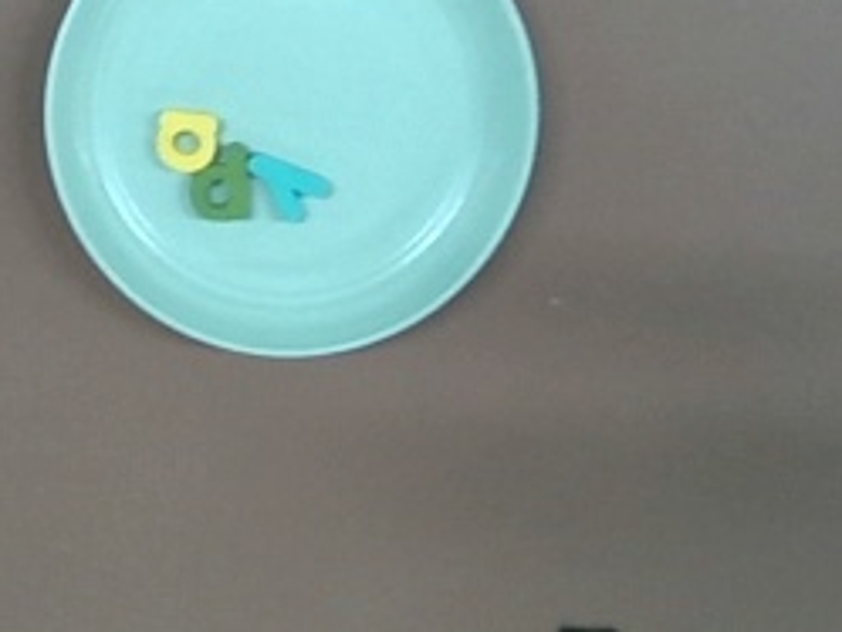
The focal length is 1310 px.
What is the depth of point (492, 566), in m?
0.589
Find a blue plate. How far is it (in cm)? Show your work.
Position in the image: (322, 32)
Opposite edges: (45, 113), (535, 113)
Span in the image = 535 - 45 = 490 px
True span ≈ 19.8 cm
Distance from the camera = focal length * true span / span in the image = 1310 * 19.8 / 490 = 52.9 cm
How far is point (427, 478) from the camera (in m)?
0.582
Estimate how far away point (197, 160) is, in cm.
54.4
